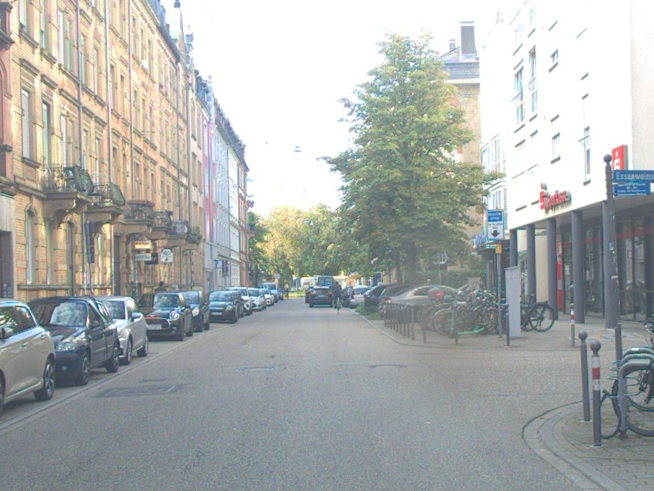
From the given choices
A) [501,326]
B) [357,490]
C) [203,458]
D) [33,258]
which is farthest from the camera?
[33,258]

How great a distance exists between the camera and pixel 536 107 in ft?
111

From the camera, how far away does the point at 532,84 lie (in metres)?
33.9

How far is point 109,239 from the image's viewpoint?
41.7 meters

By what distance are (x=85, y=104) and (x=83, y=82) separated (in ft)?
3.04

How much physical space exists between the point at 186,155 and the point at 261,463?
61203 mm

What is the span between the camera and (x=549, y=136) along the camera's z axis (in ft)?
104

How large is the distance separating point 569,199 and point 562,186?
1.14 metres

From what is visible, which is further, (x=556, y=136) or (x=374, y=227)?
(x=374, y=227)

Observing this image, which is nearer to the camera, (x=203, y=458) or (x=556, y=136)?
(x=203, y=458)

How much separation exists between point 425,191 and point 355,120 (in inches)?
184

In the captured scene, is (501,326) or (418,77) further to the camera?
(418,77)

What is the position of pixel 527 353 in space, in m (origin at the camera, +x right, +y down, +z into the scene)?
(4.32, 2.20, 21.13)

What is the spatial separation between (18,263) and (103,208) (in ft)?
30.0

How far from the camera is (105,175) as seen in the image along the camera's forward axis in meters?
41.5

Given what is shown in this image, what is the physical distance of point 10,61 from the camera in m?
28.6

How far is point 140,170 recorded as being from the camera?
1980 inches

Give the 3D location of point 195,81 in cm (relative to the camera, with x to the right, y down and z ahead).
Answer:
(-971, -1156, 7330)

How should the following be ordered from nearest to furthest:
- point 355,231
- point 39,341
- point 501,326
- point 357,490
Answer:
point 357,490, point 39,341, point 501,326, point 355,231

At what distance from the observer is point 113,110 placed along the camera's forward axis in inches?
1762

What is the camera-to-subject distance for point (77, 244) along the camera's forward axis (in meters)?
36.2

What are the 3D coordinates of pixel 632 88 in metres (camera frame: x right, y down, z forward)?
(7.23, -3.53, 23.49)

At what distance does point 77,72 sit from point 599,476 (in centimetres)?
3227
